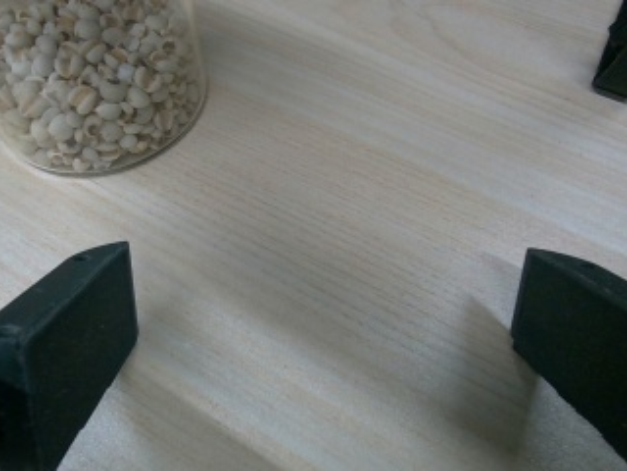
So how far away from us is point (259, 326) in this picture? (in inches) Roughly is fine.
4
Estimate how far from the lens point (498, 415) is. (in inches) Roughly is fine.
4
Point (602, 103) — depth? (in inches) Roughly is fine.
6
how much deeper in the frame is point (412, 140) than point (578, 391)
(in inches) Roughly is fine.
2
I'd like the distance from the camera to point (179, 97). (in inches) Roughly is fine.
4
